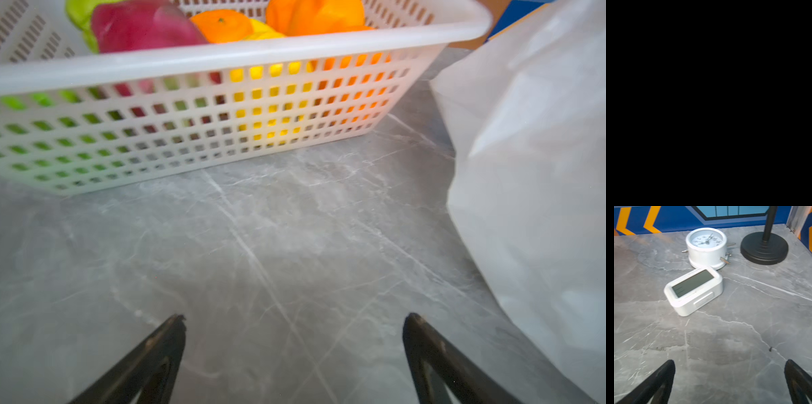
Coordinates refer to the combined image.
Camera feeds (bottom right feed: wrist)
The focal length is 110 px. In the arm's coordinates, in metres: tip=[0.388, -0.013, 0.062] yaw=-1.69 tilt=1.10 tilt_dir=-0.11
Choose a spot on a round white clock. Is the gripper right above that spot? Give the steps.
Round white clock: pixel (706, 249)
Spot straight below the gripper: (728, 373)
Offset right in the image ≈ -0.040 m
Offset up in the image ≈ 0.176 m
Image right, in the arm's axes = (cos(yaw), sin(yaw)) = (cos(-1.69), sin(-1.69)) = (-0.119, -0.993)
Image up, in the arm's axes = (-sin(yaw), cos(yaw)) = (0.993, -0.119)
Move = offset right × image right + offset up × image up = -0.040 × (-0.119, -0.993) + 0.176 × (0.993, -0.119) = (0.180, 0.019) m
New position = tip + move = (0.388, -0.013) + (0.180, 0.019) = (0.568, 0.006) m
Distance to move = √(0.180² + 0.019²) = 0.181 m
Lined up (within 0.02 m)? 0.181 ≥ 0.02, so no
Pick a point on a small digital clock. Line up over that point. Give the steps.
Small digital clock: pixel (693, 289)
Spot straight below the gripper: (728, 373)
Offset right in the image ≈ -0.054 m
Offset up in the image ≈ 0.099 m
Image right, in the arm's axes = (cos(yaw), sin(yaw)) = (cos(-1.69), sin(-1.69)) = (-0.119, -0.993)
Image up, in the arm's axes = (-sin(yaw), cos(yaw)) = (0.993, -0.119)
Move = offset right × image right + offset up × image up = -0.054 × (-0.119, -0.993) + 0.099 × (0.993, -0.119) = (0.105, 0.042) m
New position = tip + move = (0.388, -0.013) + (0.105, 0.042) = (0.493, 0.029) m
Distance to move = √(0.105² + 0.042²) = 0.113 m
Lined up to begin with (within 0.02 m)? 0.113 ≥ 0.02, so no
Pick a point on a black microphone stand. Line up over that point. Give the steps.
Black microphone stand: pixel (764, 249)
Spot straight below the gripper: (728, 373)
Offset right in the image ≈ 0.080 m
Offset up in the image ≈ 0.222 m
Image right, in the arm's axes = (cos(yaw), sin(yaw)) = (cos(-1.69), sin(-1.69)) = (-0.119, -0.993)
Image up, in the arm's axes = (-sin(yaw), cos(yaw)) = (0.993, -0.119)
Move = offset right × image right + offset up × image up = 0.080 × (-0.119, -0.993) + 0.222 × (0.993, -0.119) = (0.211, -0.106) m
New position = tip + move = (0.388, -0.013) + (0.211, -0.106) = (0.599, -0.119) m
Distance to move = √(0.211² + (-0.106)²) = 0.236 m
Lined up to begin with (within 0.02 m)? 0.236 ≥ 0.02, so no
